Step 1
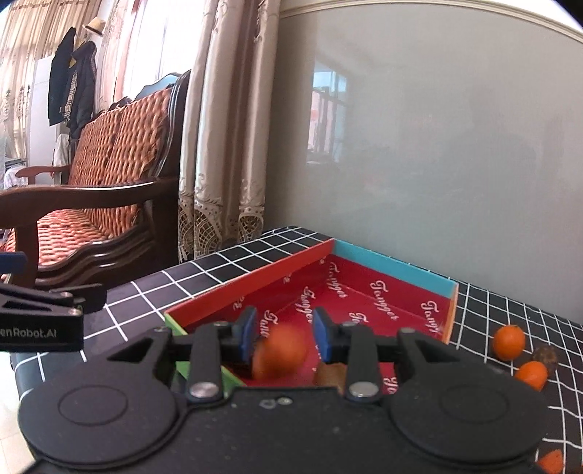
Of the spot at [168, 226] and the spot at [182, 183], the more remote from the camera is the spot at [168, 226].
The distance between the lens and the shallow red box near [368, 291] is three hundred thirty millimetres.
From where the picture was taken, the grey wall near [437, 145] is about four hundred eight millimetres away.
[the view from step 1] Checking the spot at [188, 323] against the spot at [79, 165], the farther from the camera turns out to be the spot at [79, 165].
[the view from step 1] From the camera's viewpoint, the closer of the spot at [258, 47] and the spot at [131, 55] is the spot at [258, 47].
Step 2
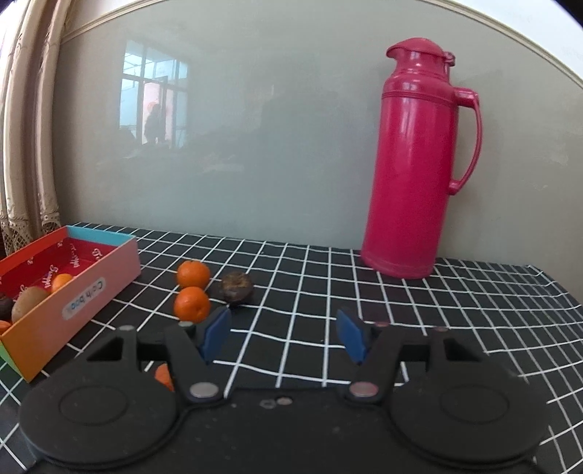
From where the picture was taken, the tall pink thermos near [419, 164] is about three hundred forty-seven millimetres away.
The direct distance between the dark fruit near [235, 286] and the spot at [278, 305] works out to fifty-seven millimetres.
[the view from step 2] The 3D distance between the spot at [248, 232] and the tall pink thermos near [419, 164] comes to three hundred thirty-nine millimetres.
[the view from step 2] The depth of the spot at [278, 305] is three hundred twenty-two millimetres.
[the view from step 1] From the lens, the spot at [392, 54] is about four hundred two millimetres away.
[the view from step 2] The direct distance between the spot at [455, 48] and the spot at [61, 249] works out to eight hundred twelve millimetres.
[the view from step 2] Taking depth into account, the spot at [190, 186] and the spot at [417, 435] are five hundred fifty millimetres apart.
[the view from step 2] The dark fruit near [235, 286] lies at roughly three hundred twelve millimetres from the camera.
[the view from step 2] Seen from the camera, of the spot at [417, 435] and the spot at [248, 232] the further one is the spot at [248, 232].
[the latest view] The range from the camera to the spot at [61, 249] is three hundred thirty-six millimetres.
